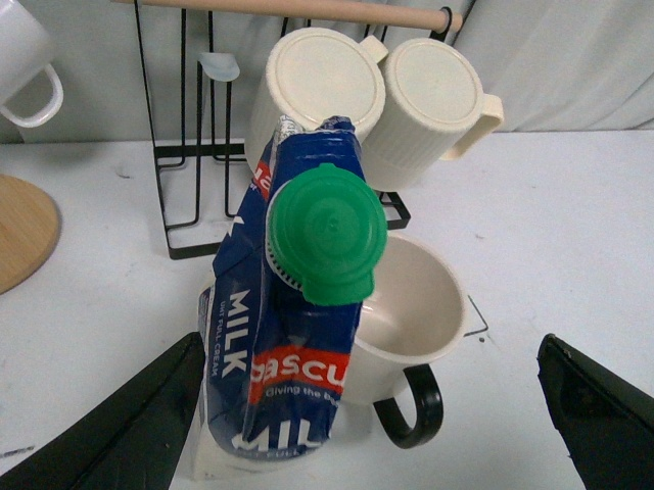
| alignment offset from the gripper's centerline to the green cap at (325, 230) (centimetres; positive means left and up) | 0.9, 2.6 |
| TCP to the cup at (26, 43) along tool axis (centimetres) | 17.8 |
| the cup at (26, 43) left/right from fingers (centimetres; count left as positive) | 17.8 |
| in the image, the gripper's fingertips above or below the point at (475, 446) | above |
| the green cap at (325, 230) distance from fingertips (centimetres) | 2.9 |
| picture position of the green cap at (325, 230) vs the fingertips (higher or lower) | higher |
